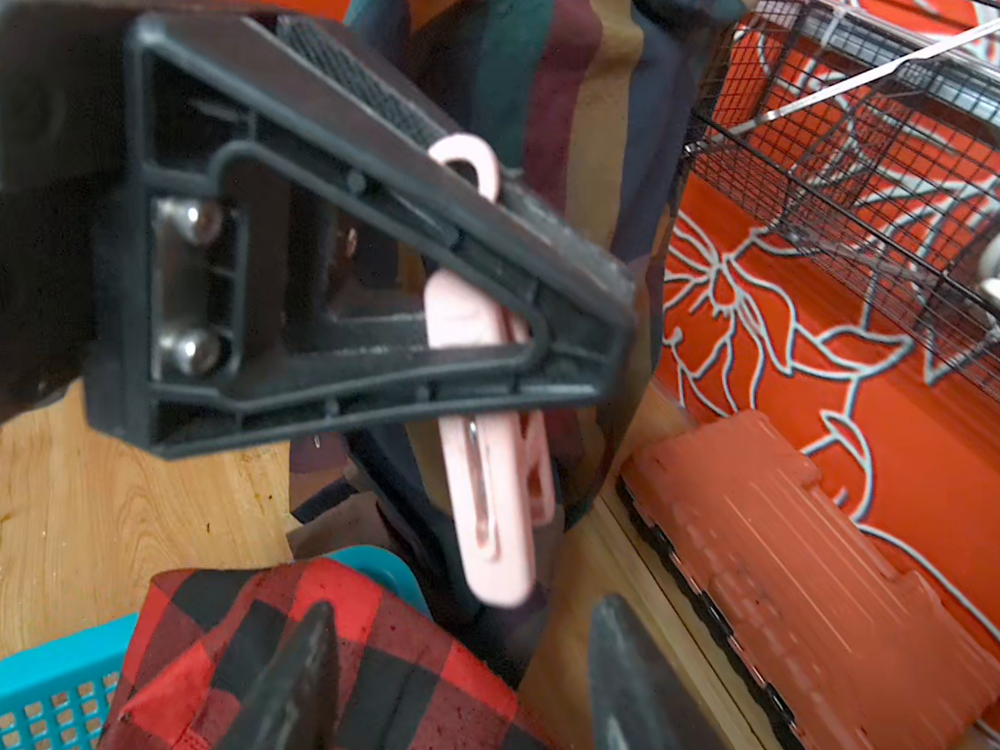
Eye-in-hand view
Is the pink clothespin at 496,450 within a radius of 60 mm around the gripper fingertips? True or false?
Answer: true
